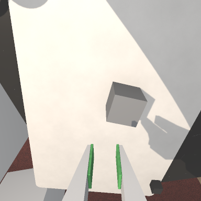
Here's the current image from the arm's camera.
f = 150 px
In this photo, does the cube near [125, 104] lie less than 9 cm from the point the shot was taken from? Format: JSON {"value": false}
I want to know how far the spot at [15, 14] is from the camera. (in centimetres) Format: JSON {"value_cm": 20.5}
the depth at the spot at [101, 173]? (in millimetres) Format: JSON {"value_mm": 379}
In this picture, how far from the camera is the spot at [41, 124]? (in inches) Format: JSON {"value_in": 11.8}
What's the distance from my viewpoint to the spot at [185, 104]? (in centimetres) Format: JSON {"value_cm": 27.4}
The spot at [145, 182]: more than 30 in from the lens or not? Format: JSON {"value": false}
